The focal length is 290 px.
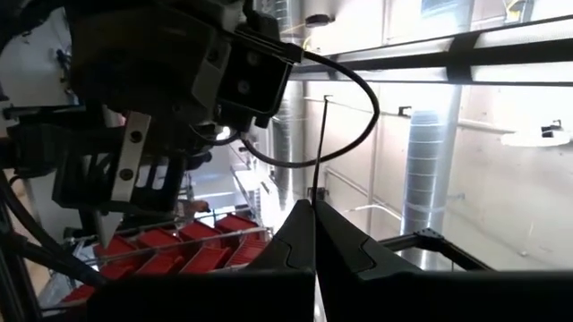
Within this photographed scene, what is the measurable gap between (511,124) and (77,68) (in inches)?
87.45

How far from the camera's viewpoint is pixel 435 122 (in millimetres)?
1841

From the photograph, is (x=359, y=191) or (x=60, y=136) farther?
(x=359, y=191)

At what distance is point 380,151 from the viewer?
2.986 metres

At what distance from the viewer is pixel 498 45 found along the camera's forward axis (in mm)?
1045

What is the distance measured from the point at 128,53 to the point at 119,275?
239.1cm

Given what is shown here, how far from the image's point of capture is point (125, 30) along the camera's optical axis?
0.113 m

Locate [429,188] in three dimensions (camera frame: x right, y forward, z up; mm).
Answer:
(957, 1972, -167)

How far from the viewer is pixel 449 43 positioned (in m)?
1.258

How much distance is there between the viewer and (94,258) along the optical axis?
219.3 centimetres

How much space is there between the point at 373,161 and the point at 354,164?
368mm

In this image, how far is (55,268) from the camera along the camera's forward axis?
1.841 feet

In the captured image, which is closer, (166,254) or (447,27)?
(447,27)

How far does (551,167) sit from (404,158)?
1.137 m

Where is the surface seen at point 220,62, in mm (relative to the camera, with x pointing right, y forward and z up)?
(-32, 136, 48)

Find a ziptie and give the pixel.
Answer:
[320,143]

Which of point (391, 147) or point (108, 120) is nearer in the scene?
point (108, 120)

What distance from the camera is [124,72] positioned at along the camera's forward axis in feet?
0.388
